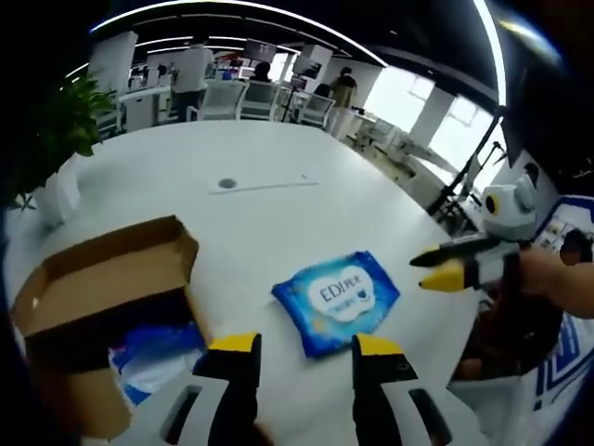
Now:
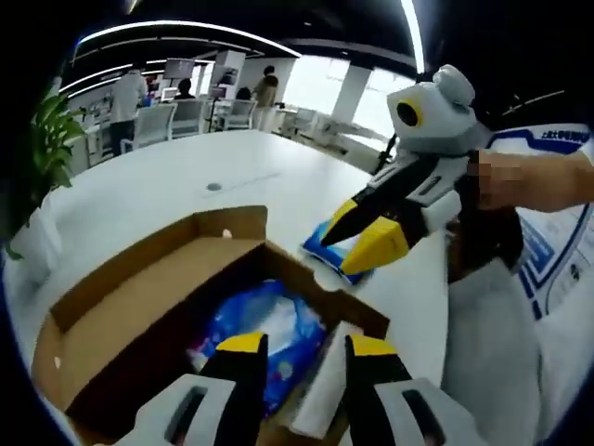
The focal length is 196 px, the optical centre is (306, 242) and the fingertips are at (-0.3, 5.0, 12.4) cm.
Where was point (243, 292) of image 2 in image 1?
[160, 325]
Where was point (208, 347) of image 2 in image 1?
[121, 357]
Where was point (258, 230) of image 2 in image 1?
[188, 269]
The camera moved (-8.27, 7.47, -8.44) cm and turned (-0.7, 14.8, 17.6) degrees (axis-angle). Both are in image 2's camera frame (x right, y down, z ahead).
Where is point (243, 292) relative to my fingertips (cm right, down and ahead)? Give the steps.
Match in image 1: (160, 325)
Lens distortion: too large to triangulate
Depth ≈ 18.7 cm
Right of the camera ≈ -6.4 cm
Down from the camera ≈ 5.1 cm
Offset = (right, down, depth) − fingertips = (-6.4, 5.1, 18.7) − (-0.3, 5.0, 12.4) = (-6.1, 0.1, 6.3) cm
If I closed now, would that point be between the fingertips? no
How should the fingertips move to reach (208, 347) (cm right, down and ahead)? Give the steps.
Match in image 1: (121, 357)
Lens distortion: too large to triangulate
Depth ≈ 14.2 cm
Right of the camera ≈ -8.9 cm
Down from the camera ≈ 9.5 cm
Offset = (right, down, depth) − fingertips = (-8.9, 9.5, 14.2) − (-0.3, 5.0, 12.4) = (-8.6, 4.5, 1.8) cm
If I closed now, would that point be between the fingertips? no
